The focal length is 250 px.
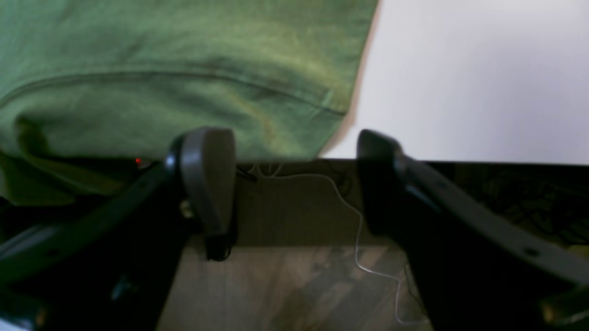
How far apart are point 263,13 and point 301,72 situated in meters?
0.032

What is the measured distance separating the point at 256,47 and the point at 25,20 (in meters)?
0.103

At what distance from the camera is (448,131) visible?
146mm

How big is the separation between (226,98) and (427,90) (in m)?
0.109

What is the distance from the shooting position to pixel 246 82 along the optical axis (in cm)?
12.5

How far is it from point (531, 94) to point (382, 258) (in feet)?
3.329

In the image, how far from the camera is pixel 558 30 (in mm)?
140

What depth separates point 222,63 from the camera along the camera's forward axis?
12.2cm

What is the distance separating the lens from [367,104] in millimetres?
137

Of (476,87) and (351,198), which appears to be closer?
(476,87)

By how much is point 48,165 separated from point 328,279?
3.435ft

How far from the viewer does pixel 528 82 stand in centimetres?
14.5

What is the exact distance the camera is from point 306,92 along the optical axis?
0.428 ft

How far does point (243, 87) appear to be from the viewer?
127mm

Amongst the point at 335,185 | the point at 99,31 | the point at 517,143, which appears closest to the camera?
the point at 99,31

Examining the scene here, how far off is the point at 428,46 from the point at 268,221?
88.6 cm

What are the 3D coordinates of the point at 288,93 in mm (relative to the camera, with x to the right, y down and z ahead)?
(-4, -37, 130)

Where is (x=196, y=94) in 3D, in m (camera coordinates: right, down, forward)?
(-0.049, -0.036, 0.125)

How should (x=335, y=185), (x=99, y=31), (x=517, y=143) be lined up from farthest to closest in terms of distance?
(x=335, y=185) → (x=517, y=143) → (x=99, y=31)

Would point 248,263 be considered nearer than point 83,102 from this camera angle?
No

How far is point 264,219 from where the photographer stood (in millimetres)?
956

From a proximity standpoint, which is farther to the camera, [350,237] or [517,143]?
[350,237]

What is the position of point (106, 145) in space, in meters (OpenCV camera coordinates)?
(-0.098, -0.011, 0.129)
